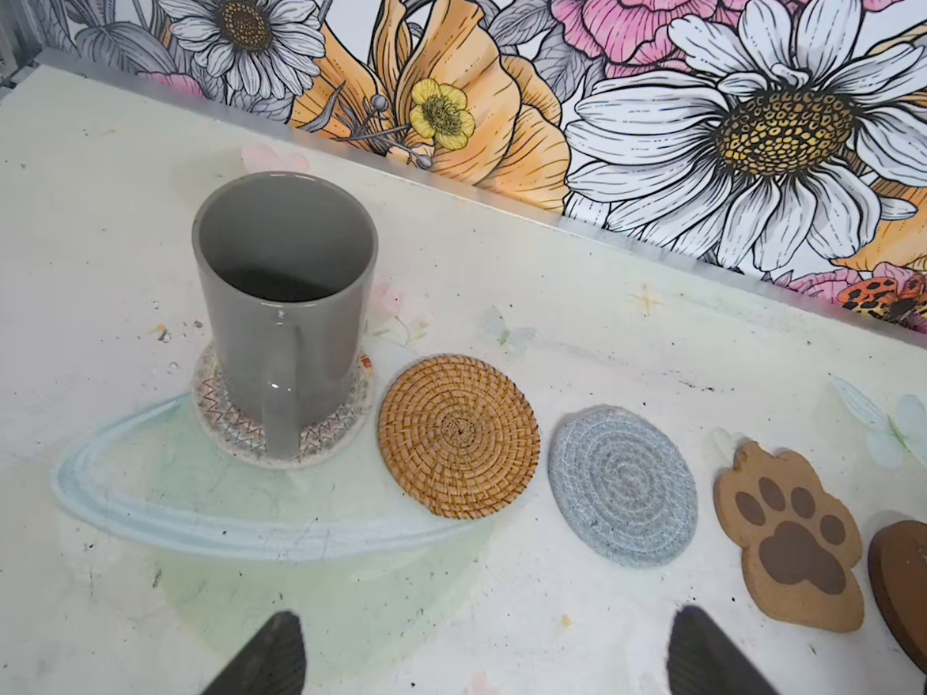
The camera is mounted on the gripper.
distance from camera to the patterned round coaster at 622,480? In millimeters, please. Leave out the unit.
366
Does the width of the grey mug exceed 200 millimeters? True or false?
false
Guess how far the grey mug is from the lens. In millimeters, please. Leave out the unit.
281
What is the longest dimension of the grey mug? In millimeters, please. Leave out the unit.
128
